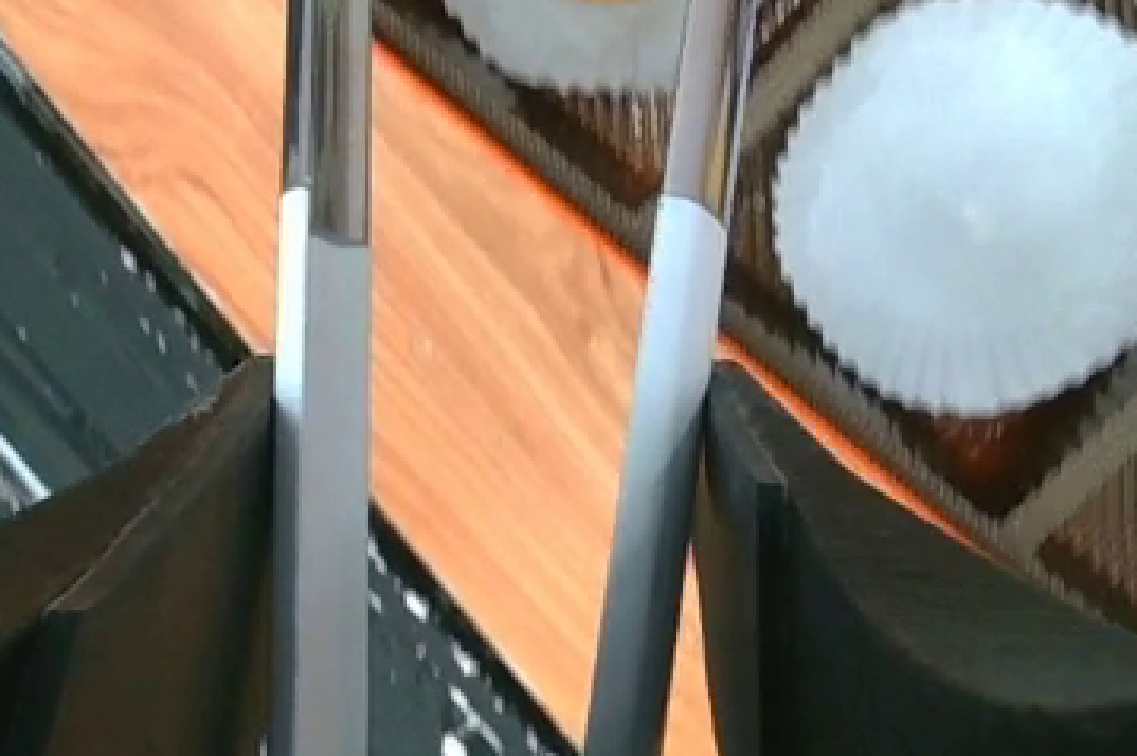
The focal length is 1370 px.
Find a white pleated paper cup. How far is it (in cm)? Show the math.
Position in the image: (986, 163)
Edge pixels: (846, 57), (1129, 340)
Span in pixels = sqrt((1129 - 846)**2 + (340 - 57)**2) = 400 px
Physical span ~ 9.0 cm
Depth = focal length * physical span / span in pixels = 1370 * 9.0 / 400 = 30.8 cm
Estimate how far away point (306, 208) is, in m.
0.13
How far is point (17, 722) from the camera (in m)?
0.07
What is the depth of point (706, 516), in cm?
12.8
